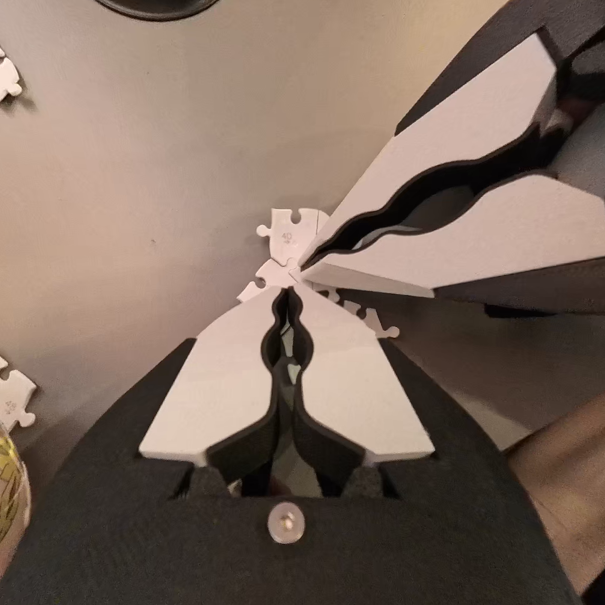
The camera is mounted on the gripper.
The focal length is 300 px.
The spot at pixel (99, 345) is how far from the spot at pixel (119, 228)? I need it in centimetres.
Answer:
5.6
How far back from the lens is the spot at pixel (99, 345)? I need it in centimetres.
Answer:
13.3
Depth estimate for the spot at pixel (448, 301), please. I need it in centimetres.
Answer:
16.1
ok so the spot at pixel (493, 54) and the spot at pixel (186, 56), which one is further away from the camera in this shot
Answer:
spot at pixel (186, 56)
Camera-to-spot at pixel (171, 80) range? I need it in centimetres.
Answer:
15.6
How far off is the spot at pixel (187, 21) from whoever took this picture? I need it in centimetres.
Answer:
16.2
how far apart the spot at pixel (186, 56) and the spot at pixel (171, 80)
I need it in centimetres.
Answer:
1.6
